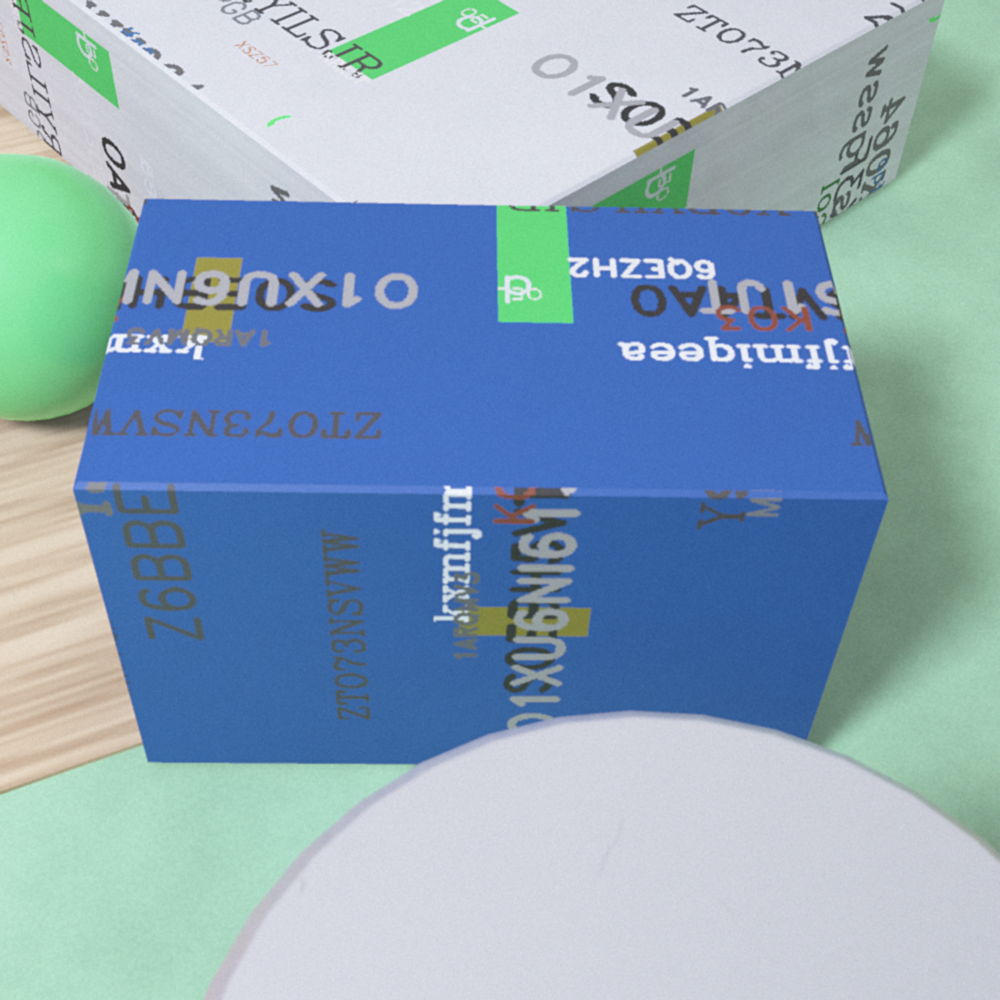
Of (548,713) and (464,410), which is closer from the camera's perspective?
(464,410)

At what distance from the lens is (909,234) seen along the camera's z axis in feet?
1.272

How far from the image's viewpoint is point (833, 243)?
1.260ft

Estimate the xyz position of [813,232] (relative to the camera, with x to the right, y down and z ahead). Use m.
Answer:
(0.056, -0.047, 0.261)

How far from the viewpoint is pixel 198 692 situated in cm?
25.5

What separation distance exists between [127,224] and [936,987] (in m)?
0.242

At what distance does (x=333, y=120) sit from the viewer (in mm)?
312

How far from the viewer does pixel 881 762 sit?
0.915 feet

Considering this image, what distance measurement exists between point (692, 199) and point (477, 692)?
0.447 feet

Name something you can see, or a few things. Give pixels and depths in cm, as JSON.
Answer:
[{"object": "box", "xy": [471, 473], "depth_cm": 21.9}]

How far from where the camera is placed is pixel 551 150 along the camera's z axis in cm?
30.8

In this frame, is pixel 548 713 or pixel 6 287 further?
pixel 6 287

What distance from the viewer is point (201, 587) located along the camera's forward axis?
23.3cm

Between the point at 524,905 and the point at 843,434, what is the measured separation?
12.3 cm

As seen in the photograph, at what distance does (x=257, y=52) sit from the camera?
0.329 metres

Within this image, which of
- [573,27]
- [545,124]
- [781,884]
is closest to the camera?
[781,884]

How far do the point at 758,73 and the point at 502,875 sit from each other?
0.809 ft

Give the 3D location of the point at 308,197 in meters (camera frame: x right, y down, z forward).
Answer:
(-0.039, -0.062, 0.303)
